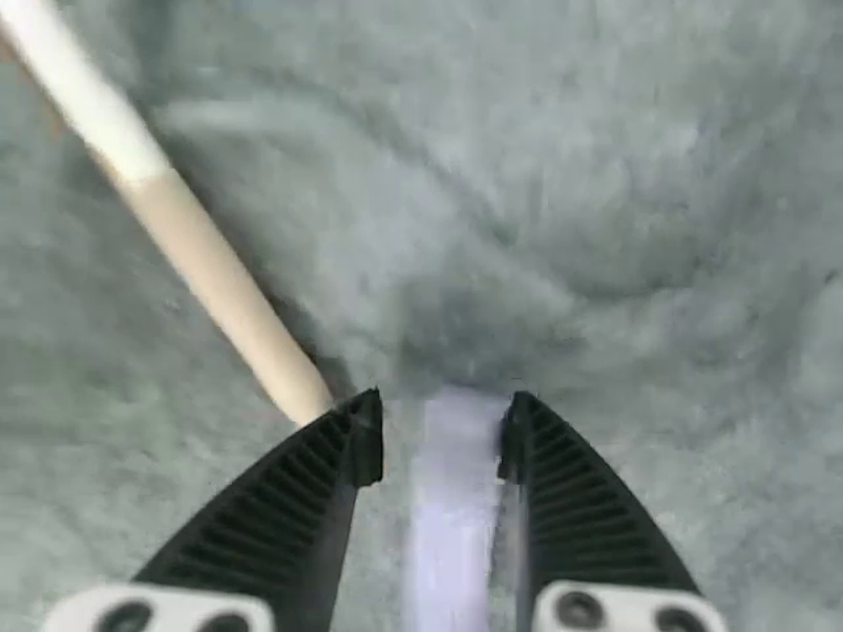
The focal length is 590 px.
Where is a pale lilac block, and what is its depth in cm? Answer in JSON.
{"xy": [455, 512], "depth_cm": 12.9}
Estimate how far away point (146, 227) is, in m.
0.121
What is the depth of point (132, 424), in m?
0.139
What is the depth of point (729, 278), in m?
0.122
